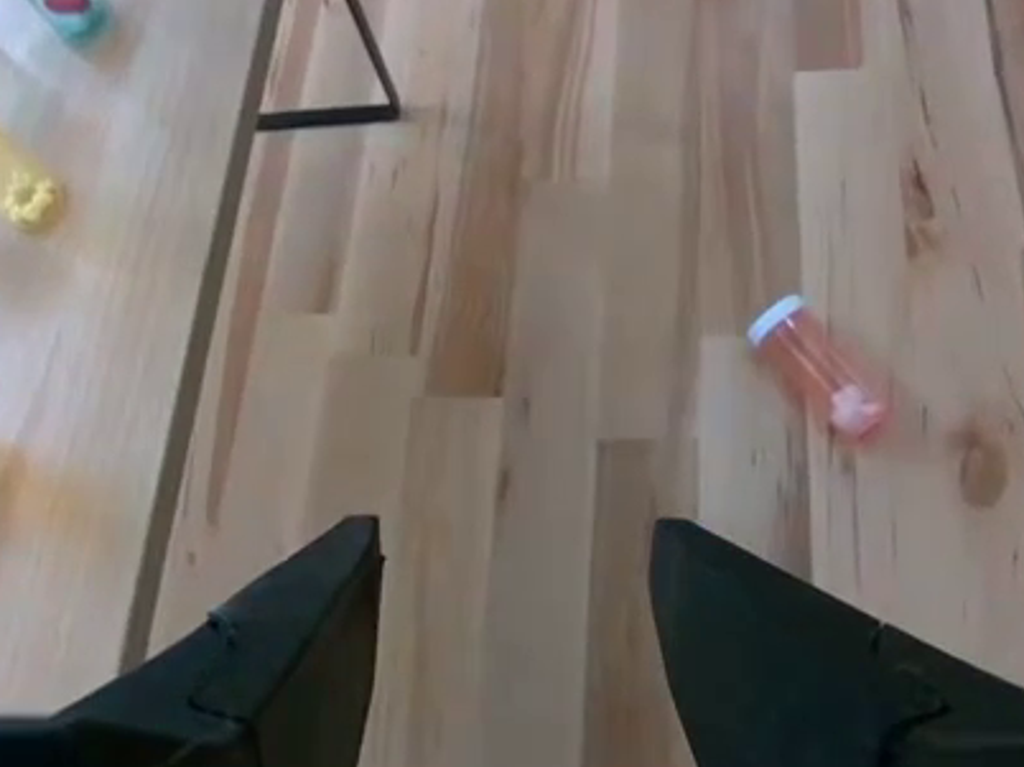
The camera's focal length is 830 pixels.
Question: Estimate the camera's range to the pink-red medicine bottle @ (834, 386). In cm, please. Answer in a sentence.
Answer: The pink-red medicine bottle @ (834, 386) is at a depth of 34.5 cm.

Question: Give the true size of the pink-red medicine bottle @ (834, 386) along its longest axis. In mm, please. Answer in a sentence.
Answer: Judging from the image, the pink-red medicine bottle @ (834, 386) is about 65 mm long.

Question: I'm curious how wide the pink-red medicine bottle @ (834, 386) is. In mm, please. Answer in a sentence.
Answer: The pink-red medicine bottle @ (834, 386) is approximately 27 mm in width.

